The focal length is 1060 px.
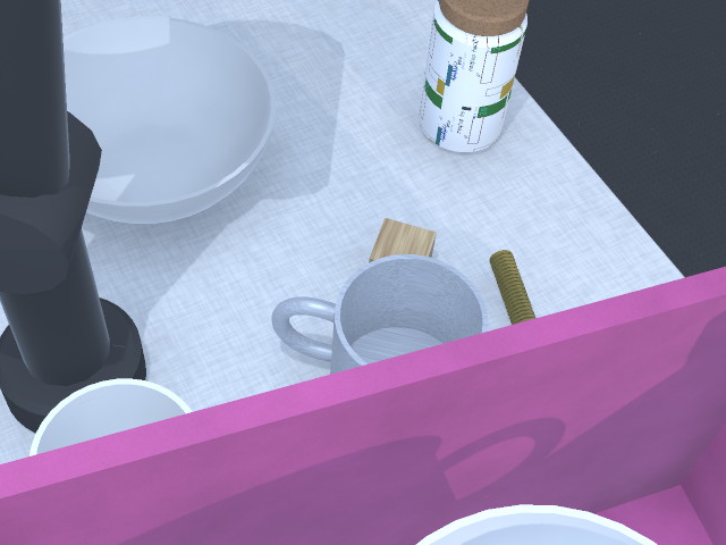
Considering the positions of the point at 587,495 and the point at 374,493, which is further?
the point at 587,495

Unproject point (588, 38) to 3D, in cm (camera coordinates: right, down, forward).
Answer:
(41.5, -43.2, 194.0)

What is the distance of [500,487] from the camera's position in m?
0.502

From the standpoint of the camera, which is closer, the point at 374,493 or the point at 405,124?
the point at 374,493

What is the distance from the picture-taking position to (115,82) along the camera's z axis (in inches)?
28.85

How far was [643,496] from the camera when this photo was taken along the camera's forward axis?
0.596m

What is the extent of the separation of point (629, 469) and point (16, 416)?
334mm

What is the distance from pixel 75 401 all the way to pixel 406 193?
0.295 m

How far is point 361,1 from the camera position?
831 millimetres

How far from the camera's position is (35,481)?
35.2 centimetres

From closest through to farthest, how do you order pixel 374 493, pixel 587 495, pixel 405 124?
pixel 374 493 < pixel 587 495 < pixel 405 124

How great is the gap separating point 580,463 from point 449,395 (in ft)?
0.467

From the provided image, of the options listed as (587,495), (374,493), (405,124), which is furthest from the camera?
(405,124)

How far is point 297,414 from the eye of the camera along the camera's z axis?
0.371 m

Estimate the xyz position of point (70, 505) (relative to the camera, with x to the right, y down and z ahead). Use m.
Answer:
(-0.100, 0.080, 0.368)

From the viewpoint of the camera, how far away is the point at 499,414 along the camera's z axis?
43.2 centimetres

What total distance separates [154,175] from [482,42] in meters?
0.233

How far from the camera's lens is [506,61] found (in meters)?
0.675

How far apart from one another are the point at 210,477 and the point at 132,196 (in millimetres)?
348

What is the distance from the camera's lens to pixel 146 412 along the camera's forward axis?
52.3cm

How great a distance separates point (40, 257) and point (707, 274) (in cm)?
28.2

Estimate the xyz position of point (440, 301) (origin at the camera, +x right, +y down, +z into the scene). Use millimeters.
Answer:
(45, 17, 618)
